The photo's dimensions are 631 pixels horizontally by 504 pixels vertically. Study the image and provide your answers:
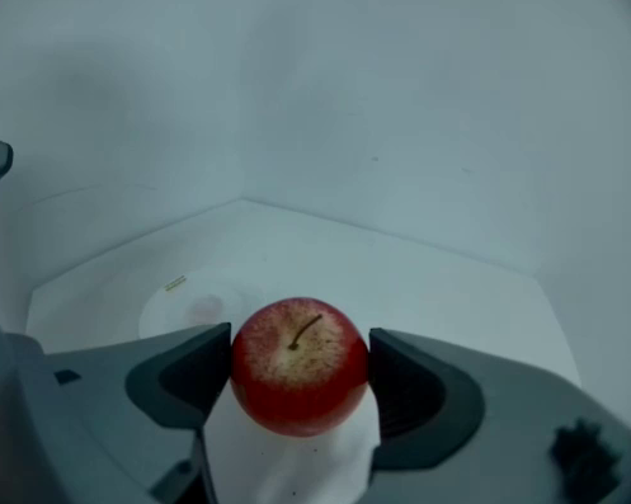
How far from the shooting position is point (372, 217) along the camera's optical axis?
0.40 metres

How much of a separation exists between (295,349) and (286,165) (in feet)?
1.51

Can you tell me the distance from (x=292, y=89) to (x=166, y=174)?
0.37 meters

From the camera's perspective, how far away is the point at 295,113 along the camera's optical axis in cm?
37.3

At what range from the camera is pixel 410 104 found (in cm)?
26.5

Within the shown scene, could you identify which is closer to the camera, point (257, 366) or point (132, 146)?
point (257, 366)

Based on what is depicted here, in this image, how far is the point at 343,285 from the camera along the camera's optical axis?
27.0cm

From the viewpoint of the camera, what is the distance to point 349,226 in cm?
41.8

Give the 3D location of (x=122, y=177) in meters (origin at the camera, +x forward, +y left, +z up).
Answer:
(0.282, 0.422, 0.155)

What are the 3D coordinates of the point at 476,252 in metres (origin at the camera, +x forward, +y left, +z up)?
(0.321, -0.315, -0.007)

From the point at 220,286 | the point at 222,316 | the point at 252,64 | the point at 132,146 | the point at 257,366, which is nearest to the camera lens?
the point at 257,366

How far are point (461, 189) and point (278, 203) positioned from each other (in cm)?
43.1

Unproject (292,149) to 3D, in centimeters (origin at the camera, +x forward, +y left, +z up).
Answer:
(42.0, 5.3, 24.8)

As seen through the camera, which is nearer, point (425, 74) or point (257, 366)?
point (257, 366)

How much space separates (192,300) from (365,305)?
0.725 feet

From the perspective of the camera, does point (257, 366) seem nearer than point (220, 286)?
Yes

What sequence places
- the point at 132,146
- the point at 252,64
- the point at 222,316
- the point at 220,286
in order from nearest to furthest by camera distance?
the point at 222,316
the point at 220,286
the point at 132,146
the point at 252,64

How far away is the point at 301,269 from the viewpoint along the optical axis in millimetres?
294

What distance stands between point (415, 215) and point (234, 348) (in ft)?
1.24

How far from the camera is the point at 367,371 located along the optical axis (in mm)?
83

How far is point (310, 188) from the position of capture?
447 millimetres

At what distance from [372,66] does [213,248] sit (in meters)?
0.46

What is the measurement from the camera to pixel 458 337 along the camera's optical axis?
0.654 feet
